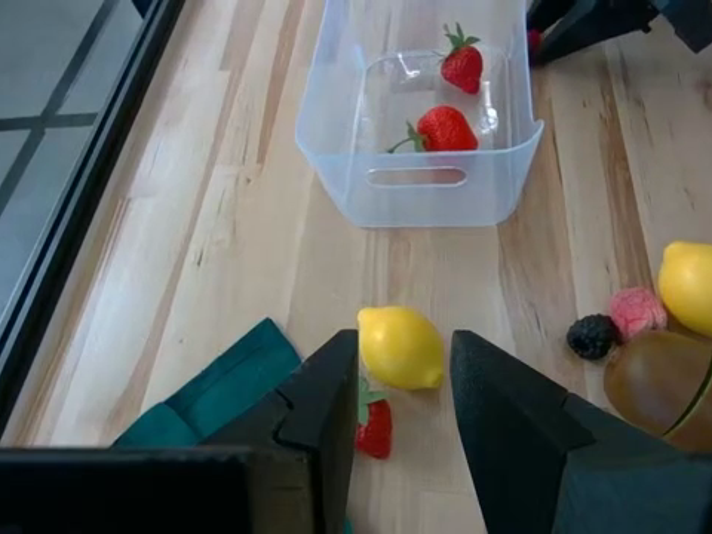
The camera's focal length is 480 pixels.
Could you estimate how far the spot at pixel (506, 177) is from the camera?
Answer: 0.27 meters
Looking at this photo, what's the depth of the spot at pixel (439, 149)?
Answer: 0.34 meters
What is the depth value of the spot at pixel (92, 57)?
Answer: 2.14 meters
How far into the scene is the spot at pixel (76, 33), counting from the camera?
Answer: 2.26 meters
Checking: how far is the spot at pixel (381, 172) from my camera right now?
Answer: 0.29 meters
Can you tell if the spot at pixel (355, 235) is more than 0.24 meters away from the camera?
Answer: yes
